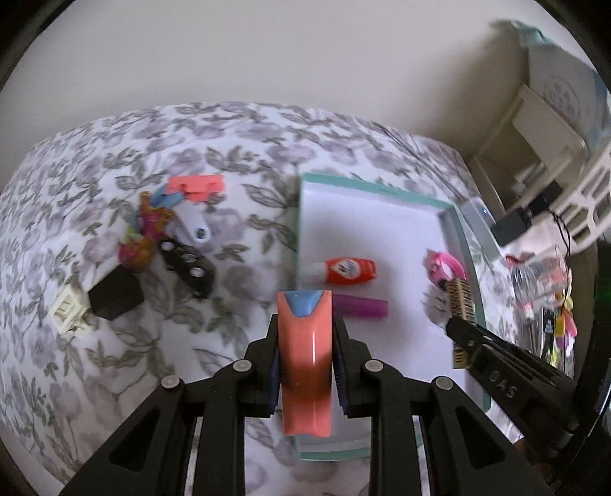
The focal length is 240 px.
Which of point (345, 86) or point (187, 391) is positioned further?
point (345, 86)

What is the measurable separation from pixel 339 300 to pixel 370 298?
0.039m

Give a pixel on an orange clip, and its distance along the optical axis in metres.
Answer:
(197, 187), 0.241 metres

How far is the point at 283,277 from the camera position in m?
0.233

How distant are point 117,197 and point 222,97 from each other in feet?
0.923

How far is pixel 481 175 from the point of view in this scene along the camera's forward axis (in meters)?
0.435

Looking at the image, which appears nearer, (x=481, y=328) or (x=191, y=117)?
(x=481, y=328)

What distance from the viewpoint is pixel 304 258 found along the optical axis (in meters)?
0.242

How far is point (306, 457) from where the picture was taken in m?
0.138

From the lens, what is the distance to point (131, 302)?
178 millimetres

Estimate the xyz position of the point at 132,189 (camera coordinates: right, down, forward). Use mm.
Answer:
(-234, -99, 247)

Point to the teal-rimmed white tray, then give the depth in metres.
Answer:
[375,190], 0.281 metres

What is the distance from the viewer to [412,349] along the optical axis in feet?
0.713

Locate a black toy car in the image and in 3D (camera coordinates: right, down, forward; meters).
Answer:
(186,265), at (-0.104, 0.003, 0.189)

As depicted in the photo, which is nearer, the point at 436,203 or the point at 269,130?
the point at 436,203

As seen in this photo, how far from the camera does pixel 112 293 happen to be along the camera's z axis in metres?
0.156

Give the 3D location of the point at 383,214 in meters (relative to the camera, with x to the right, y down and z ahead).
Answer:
(0.103, -0.062, 0.288)

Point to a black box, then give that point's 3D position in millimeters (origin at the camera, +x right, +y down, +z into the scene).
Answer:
[114, 294], at (-168, 29, 156)

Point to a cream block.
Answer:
[66,311]

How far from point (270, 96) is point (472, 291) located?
0.473 meters

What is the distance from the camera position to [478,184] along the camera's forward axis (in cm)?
45.1

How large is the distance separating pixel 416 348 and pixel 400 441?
20.3 centimetres
